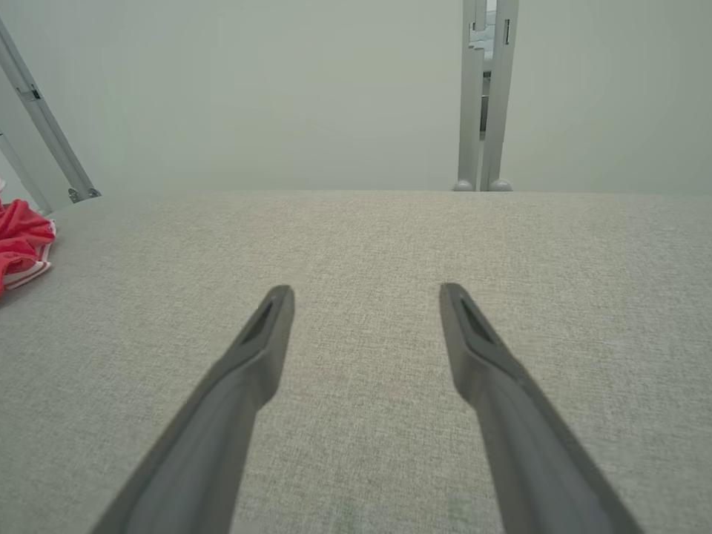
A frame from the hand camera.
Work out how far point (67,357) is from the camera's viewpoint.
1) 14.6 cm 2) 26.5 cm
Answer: 2)
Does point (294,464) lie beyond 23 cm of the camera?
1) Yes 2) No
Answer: 2)
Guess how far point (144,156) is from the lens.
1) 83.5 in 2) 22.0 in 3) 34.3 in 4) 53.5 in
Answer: 3)
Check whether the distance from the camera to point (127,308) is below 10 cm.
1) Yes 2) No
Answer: 2)
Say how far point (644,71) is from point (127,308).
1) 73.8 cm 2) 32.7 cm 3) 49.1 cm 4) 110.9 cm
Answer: 1)
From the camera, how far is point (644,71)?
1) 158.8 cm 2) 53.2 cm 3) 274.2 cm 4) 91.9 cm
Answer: 2)
